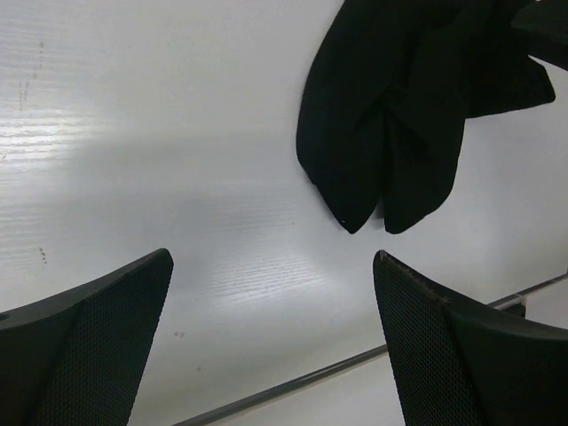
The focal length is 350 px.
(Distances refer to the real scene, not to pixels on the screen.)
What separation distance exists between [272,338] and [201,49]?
263mm

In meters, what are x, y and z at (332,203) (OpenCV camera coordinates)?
(0.045, -0.012, 0.327)

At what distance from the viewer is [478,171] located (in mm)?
463

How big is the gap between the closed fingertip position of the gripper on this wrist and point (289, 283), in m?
0.196

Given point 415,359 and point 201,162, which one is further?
point 201,162

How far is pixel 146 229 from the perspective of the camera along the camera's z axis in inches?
10.47

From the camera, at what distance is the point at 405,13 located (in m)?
0.333

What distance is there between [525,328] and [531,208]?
58.7 cm

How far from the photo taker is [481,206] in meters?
0.479

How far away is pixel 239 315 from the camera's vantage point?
316 mm

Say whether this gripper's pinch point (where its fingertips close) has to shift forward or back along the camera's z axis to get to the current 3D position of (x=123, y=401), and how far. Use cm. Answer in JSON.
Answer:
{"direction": "back", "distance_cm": 4.4}

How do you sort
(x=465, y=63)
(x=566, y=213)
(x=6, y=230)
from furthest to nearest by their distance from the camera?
(x=566, y=213), (x=465, y=63), (x=6, y=230)

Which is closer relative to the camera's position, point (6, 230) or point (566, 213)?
point (6, 230)

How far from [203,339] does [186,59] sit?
22.9cm

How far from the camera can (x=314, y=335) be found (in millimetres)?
364

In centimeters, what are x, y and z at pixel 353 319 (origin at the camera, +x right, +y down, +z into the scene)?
(7.8, 11.5, 38.9)

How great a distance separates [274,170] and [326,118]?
64mm

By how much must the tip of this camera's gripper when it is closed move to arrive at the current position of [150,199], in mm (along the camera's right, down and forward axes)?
(-95, -30, 115)

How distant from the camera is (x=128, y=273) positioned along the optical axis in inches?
4.41

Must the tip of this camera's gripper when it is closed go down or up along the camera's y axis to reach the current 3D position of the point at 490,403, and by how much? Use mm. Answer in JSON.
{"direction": "down", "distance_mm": 19}

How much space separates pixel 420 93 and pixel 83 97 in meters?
0.290

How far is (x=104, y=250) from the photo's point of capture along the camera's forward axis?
9.98 inches

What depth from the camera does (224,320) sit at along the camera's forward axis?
31.0 centimetres

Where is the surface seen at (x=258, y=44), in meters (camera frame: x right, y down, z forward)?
(-0.021, -0.142, 0.288)

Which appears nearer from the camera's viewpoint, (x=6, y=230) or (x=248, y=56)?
(x=6, y=230)

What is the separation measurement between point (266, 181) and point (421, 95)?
0.574 ft

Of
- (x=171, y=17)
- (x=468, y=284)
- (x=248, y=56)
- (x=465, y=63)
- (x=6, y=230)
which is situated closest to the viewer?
(x=6, y=230)
